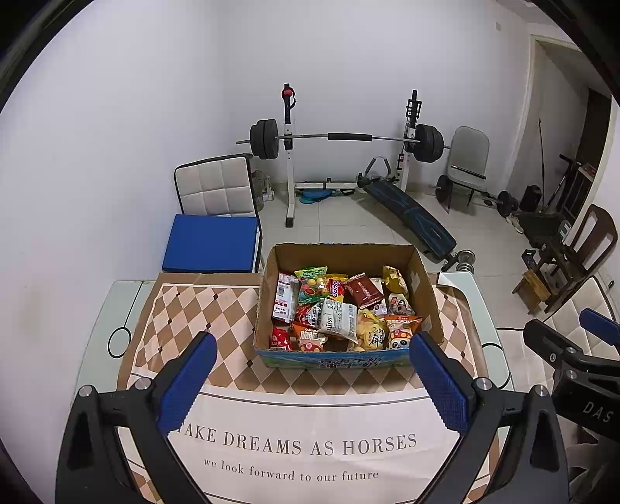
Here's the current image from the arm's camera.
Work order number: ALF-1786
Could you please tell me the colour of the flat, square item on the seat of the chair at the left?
The item on the chair seat is blue.

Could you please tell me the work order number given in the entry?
It is ALF-1786.

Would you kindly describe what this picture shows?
A gripper reaches towards an open cardboard box of packaged snacks on a table with a patterned cloth, with chairs and weightlifting equipment in the room behind.

Which is farther from the spot the photo was taken from, the barbell rack seen at (349, 136) or the checked cloth seen at (193, 310)?
The barbell rack

Looking at this photo, what's the depth of the open cardboard box seen at (424, 282) in millimeters?
454 mm

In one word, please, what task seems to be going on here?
Picking

Tell me how far into the scene the surface at (401, 444) sits, measured from the camera. Give it in millimeters.
303 mm

Depth estimate for the surface at (235, 266), please. Give it in millimeters.
942 mm

